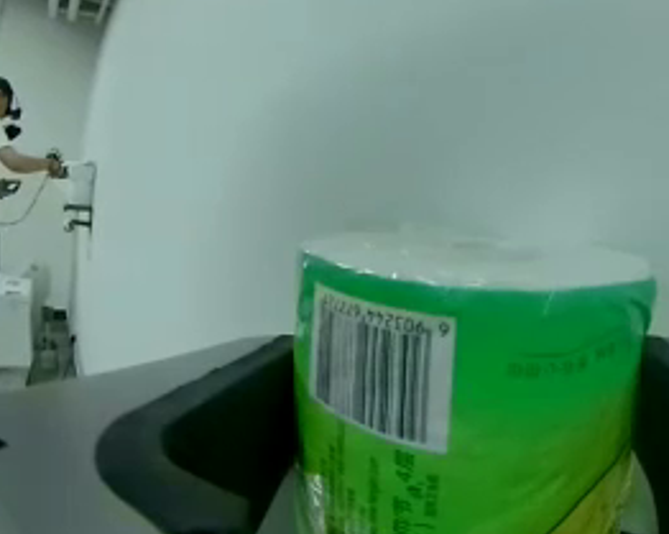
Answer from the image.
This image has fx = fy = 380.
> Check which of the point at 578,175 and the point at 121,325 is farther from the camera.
the point at 121,325
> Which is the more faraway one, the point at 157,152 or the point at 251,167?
the point at 157,152
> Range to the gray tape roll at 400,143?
can't see any gray tape roll
